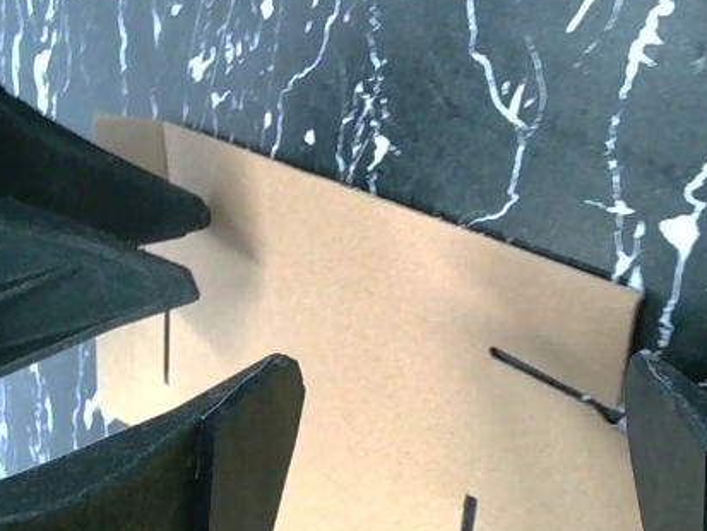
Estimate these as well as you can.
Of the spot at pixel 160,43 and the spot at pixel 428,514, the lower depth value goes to the spot at pixel 428,514.
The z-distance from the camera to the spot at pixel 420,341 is 20.5 cm.
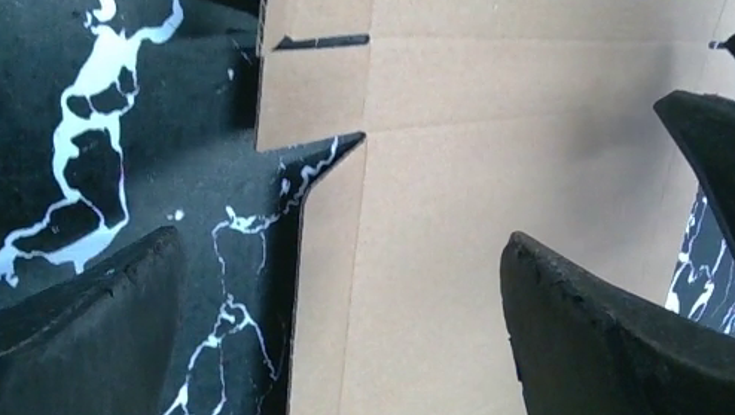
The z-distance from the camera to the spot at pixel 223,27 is 15.3 cm.
